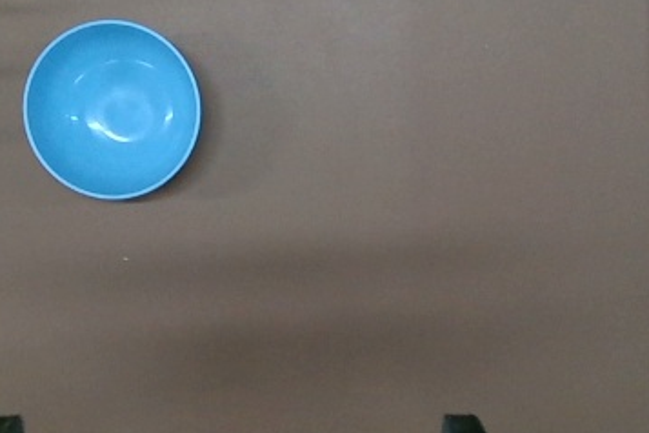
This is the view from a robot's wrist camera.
Give the depth of the blue bowl relative to the camera. Use inches. Roughly is fine. Answer: 22 inches
Does the blue bowl stretch wider than 10 inches? Answer yes or no. Answer: no
